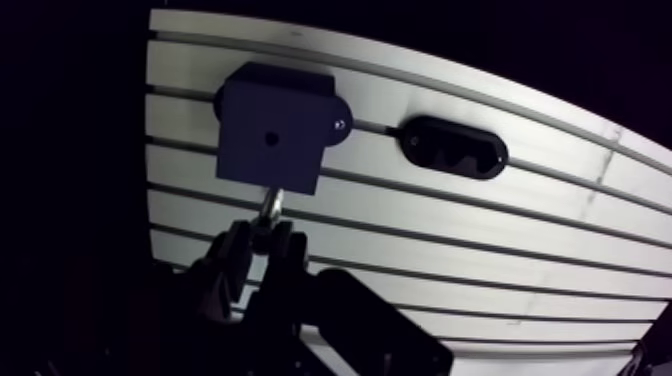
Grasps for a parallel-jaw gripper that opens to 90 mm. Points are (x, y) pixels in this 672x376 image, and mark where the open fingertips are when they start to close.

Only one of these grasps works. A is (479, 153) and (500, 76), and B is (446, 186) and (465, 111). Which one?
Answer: B

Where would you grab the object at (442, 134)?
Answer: [[452, 179], [465, 121]]

